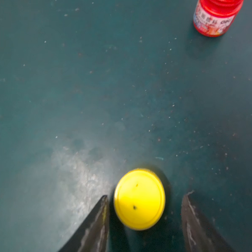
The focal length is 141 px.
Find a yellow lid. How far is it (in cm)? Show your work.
Location: (139, 199)
Edges: (113, 199), (165, 199)
Size in pixels = 165 - 113 = 52 px
Actual size ≈ 3.4 cm
Depth = focal length * actual size / size in pixels = 141 * 3.4 / 52 = 9.2 cm
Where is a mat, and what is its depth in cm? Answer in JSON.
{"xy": [67, 87], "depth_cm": 12.3}
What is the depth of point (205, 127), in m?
0.112
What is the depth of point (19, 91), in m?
0.123
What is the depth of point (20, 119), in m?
0.117
